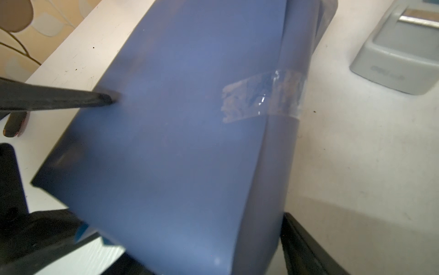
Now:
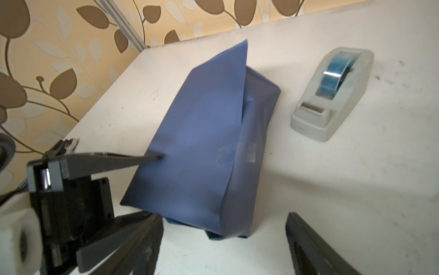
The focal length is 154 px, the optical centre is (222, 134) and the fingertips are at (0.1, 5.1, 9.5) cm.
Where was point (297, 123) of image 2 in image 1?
[373, 58]
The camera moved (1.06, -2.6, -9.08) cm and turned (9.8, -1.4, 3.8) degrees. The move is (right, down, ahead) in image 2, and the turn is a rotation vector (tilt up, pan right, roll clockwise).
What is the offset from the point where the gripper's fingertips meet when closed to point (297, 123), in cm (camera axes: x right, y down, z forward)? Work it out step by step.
In image 1: (373, 58)
Lens distortion: small
With the camera's turn undone = (373, 58) rotated by (-9.8, 1.4, -3.8) degrees = (365, 78)
Shift in x = 365 - 297 = 68 px
Pixels from centre = 365 - 222 = 143 px
Depth = (focal length · move right - pixels from centre · move ahead) / shift = (154 · 1.06 - 143 · (-9.08)) / 68 = (163.24 - (-1298.44)) / 68 = 1461.68 / 68 = 21.5 cm
Right of the camera = (x - centre x) · depth / focal length = (297 - 222) · 21.5 / 154 = 10.5 cm
Down from the camera = (y - centre y) · depth / focal length = (123 - 134) · 21.5 / 154 = -1.5 cm
Offset = (right, down, depth) - fingertips = (10.5, -1.5, 21.5) - (0.1, 5.1, 9.5) = (10.4, -6.6, 12.0) cm
Would the fingertips close on that exact spot? no
